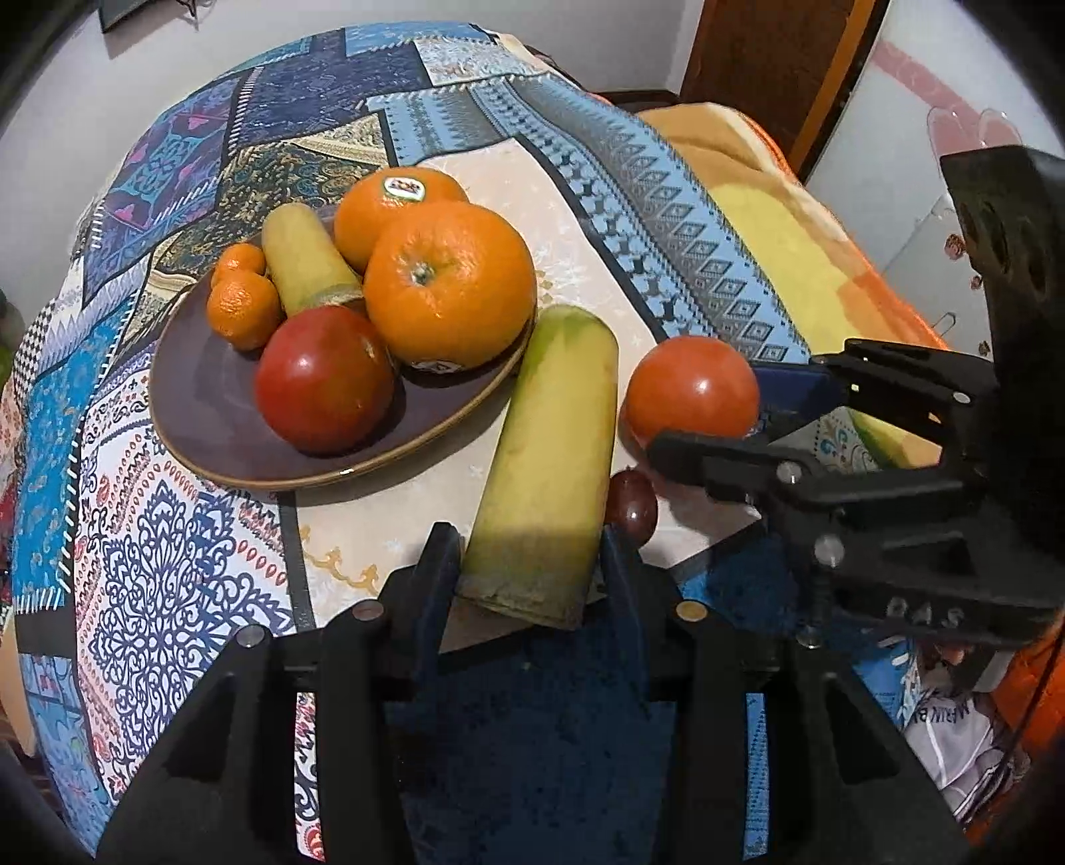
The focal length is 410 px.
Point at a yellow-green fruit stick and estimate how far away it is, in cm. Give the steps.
Location: (551, 452)
Edges: (496, 448), (608, 482)
Span in pixels = sqrt((608 - 496)^2 + (482 - 448)^2) = 117 px
Actual span ≈ 3.6 cm
Distance from the camera = focal length * actual span / span in pixels = 410 * 3.6 / 117 = 12.6 cm
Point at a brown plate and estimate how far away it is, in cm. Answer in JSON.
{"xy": [200, 426], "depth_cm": 12.5}
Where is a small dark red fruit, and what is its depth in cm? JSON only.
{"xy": [631, 508], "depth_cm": 12.4}
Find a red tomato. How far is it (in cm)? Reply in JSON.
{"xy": [327, 378], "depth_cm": 10.8}
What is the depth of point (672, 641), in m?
0.070
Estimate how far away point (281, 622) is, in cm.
10.5
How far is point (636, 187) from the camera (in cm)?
20.8
